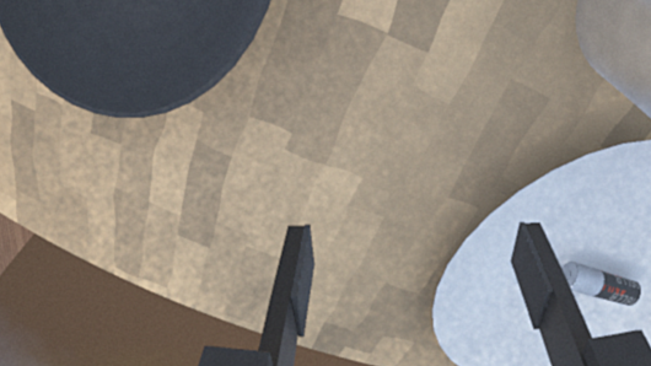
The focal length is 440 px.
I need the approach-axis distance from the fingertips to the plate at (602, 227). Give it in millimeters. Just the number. 85
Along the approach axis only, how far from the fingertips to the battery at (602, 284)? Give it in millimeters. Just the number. 69
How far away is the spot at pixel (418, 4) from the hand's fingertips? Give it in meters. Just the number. 0.108
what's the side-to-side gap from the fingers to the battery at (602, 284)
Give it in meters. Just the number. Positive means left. -0.130
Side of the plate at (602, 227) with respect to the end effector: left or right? right
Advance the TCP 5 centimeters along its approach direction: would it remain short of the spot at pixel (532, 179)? Yep
